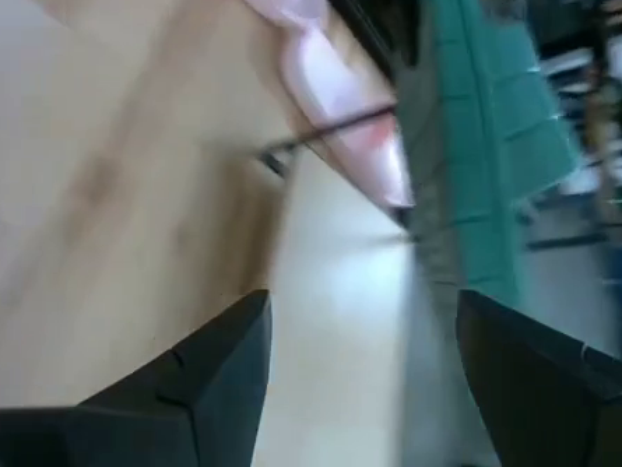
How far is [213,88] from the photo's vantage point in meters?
0.382

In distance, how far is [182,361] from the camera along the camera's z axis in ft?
0.229

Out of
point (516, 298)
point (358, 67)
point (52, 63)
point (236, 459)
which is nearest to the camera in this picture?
point (236, 459)

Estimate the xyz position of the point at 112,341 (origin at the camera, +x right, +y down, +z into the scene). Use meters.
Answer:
(-0.123, 0.067, 0.288)

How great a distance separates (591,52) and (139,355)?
4.371 metres

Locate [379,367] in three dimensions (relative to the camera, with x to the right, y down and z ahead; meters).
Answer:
(0.066, 0.127, 0.431)

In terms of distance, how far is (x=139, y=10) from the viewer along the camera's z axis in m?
0.338

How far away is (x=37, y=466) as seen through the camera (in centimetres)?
3.7

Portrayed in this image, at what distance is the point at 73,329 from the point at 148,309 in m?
0.049

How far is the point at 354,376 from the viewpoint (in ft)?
1.315

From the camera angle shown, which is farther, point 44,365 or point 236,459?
point 44,365

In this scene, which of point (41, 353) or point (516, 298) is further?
point (41, 353)

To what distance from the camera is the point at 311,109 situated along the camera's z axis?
1.534ft

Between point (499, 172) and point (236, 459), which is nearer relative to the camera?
point (236, 459)

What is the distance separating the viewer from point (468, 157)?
20.8 cm

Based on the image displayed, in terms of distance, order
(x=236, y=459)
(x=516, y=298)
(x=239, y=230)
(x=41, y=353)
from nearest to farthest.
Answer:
(x=236, y=459) < (x=516, y=298) < (x=41, y=353) < (x=239, y=230)

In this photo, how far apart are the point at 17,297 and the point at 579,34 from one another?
15.161 feet

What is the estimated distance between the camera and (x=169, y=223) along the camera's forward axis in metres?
0.332

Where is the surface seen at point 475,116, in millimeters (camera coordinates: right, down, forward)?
(78, -55, 209)

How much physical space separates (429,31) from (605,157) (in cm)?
348.1

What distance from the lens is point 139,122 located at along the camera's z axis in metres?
0.325

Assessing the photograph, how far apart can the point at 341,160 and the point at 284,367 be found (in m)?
0.251

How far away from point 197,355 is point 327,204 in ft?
1.108
